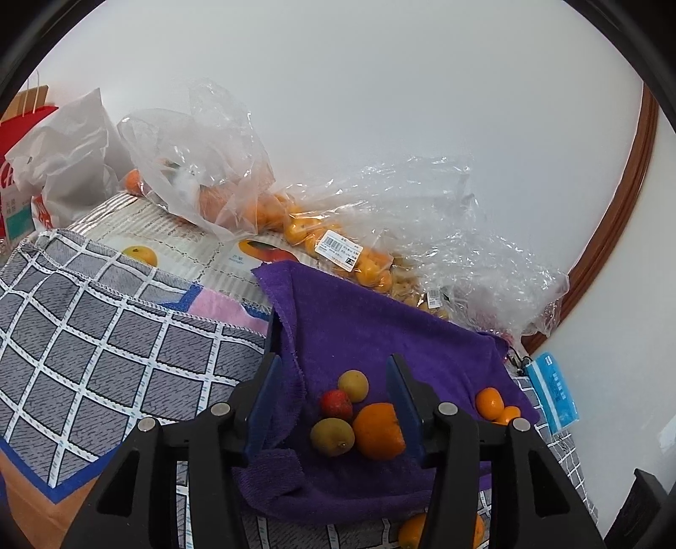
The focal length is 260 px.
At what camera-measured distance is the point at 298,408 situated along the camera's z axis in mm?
156

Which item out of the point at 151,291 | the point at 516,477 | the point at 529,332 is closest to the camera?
the point at 516,477

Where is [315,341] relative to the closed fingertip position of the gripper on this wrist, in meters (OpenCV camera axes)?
(-0.016, 0.007, 0.097)

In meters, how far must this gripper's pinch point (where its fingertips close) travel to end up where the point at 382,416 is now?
0.060

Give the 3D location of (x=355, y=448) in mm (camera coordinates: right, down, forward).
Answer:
(15, 107, 158)

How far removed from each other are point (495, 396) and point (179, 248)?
15.06 inches

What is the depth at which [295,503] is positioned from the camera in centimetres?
9.0

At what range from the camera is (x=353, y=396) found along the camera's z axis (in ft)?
0.604

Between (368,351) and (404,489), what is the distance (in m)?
0.137

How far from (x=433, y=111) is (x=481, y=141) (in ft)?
0.341

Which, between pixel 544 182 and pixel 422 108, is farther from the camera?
pixel 544 182

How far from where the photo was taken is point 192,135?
0.163 metres

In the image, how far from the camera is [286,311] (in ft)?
0.618

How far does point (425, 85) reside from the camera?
11.24 inches

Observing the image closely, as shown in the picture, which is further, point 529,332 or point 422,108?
point 529,332

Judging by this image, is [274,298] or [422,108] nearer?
[274,298]

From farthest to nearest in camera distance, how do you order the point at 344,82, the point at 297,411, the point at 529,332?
1. the point at 529,332
2. the point at 344,82
3. the point at 297,411

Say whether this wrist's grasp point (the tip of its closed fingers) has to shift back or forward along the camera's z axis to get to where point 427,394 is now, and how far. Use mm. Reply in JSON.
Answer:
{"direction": "back", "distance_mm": 46}

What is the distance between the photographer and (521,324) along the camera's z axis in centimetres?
45.9

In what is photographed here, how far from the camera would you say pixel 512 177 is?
1.212 ft

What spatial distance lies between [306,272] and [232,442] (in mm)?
192

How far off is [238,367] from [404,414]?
125mm

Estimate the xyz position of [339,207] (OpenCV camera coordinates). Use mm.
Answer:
(8, -117, 339)

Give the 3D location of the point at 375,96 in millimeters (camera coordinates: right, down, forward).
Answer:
(63, -293, 301)

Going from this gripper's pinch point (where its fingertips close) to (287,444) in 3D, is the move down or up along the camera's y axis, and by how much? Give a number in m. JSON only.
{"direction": "down", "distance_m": 0.057}

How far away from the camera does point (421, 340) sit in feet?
1.004

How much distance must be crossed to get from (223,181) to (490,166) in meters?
0.431
